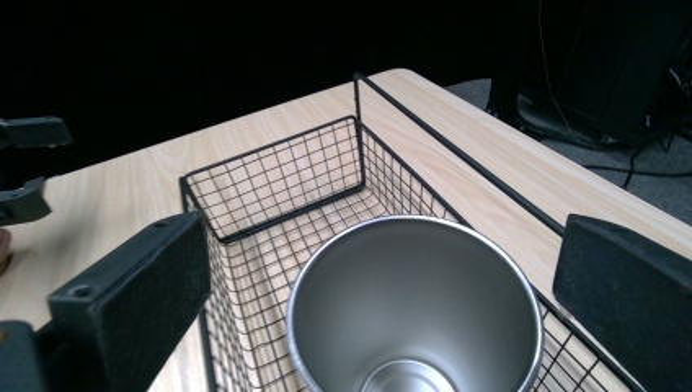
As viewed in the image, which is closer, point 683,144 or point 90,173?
point 90,173

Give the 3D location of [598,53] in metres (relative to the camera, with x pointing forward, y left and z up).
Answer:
(1.213, -0.871, 0.492)

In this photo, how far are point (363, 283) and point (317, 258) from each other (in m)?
0.039

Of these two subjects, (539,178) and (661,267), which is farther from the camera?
(539,178)

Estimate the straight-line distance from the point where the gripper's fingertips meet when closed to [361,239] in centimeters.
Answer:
4.6

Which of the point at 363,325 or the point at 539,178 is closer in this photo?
the point at 363,325

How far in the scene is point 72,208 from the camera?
37.8cm

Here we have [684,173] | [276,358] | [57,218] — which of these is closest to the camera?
[276,358]

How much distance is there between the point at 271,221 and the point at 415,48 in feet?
3.758

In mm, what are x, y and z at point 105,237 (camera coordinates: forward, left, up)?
(337, 230, -40)

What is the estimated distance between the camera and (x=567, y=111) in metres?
1.378

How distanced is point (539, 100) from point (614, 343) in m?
1.611

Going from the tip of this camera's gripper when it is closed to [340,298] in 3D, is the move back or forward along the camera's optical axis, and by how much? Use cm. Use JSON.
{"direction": "forward", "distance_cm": 5.1}

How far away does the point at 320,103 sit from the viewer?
0.494 metres

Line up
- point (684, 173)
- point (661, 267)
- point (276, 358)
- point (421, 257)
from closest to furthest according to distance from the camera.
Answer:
point (661, 267) < point (421, 257) < point (276, 358) < point (684, 173)

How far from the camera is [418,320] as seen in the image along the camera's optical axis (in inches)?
7.39

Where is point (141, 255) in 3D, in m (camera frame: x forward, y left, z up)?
(0.066, 0.038, -0.011)

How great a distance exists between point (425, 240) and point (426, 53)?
1.304m

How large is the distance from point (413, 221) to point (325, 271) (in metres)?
0.043

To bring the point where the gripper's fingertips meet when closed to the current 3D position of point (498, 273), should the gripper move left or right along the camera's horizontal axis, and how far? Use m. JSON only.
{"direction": "right", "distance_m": 0.050}

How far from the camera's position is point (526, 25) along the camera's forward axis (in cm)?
121.8

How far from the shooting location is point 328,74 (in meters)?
1.116

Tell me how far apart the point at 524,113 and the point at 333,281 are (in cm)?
161.5

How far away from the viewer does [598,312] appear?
0.077 m

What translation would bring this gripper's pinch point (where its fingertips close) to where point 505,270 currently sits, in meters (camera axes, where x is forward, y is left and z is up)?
(0.020, -0.051, -0.021)

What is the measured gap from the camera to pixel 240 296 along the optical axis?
0.889 ft

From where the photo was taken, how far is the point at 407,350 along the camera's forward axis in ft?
0.664
